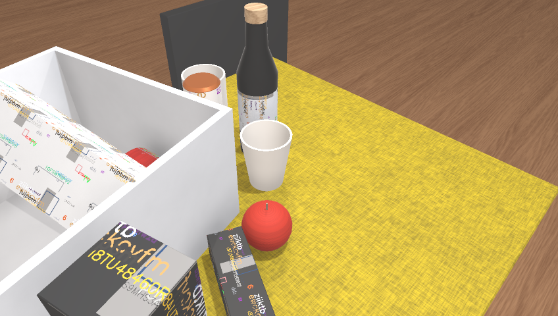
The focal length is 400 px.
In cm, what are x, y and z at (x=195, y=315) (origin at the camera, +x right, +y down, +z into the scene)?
(-6.3, 11.8, 30.4)

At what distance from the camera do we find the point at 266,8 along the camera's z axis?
1.691 feet

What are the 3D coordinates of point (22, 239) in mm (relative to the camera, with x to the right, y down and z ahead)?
(-326, 103, 512)

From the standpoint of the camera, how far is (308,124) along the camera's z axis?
721 mm

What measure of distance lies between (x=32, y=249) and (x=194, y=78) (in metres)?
0.30

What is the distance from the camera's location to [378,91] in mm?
2391

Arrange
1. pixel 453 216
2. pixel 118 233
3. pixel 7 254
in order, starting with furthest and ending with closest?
pixel 453 216 > pixel 7 254 > pixel 118 233

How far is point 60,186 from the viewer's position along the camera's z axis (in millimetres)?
363

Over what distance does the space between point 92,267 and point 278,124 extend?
35.3 cm

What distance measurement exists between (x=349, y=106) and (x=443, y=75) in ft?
6.74

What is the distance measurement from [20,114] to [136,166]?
113 millimetres

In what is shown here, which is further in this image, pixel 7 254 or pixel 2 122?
pixel 7 254

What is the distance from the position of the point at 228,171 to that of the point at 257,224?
7.4cm

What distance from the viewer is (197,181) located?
43.6 cm

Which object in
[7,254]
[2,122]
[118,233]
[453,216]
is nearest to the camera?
[118,233]

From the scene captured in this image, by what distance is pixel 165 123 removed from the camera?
0.51 metres

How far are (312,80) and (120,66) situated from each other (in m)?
2.10

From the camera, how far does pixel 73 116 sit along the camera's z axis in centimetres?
61.2

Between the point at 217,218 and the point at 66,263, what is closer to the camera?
the point at 66,263

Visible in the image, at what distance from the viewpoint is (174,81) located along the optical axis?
204.2 cm

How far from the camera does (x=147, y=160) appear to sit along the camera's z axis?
517 mm

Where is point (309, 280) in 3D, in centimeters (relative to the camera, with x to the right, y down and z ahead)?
(3.6, 14.5, 47.7)

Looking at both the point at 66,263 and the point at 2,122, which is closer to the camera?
the point at 66,263
